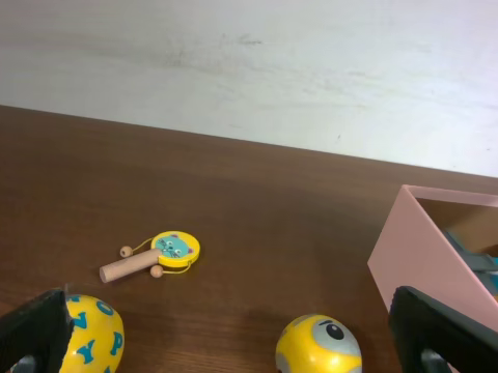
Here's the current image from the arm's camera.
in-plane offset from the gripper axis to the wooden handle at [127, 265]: 98 mm to the left, then 129 mm down
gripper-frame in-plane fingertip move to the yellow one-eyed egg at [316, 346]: 54 mm to the right, then 115 mm down
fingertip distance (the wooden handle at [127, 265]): 238 mm
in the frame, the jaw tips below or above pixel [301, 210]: below
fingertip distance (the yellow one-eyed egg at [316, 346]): 149 mm
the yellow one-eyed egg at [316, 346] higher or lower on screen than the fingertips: lower
